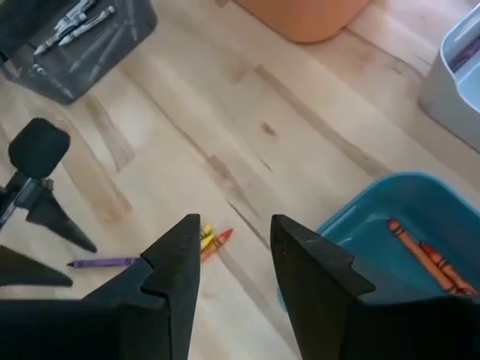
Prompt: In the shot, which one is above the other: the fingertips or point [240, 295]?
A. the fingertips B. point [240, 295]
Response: A.

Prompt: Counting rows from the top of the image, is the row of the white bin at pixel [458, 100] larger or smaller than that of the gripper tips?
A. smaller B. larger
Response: A.

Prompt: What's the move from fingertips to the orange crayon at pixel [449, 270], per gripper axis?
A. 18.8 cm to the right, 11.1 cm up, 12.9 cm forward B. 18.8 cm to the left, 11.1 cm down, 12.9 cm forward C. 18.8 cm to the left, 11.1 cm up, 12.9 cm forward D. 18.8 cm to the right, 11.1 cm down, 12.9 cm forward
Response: D.

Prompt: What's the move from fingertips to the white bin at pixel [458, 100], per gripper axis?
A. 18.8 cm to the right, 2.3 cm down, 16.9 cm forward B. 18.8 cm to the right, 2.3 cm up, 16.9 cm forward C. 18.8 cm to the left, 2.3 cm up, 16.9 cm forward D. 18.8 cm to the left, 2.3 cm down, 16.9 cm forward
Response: B.

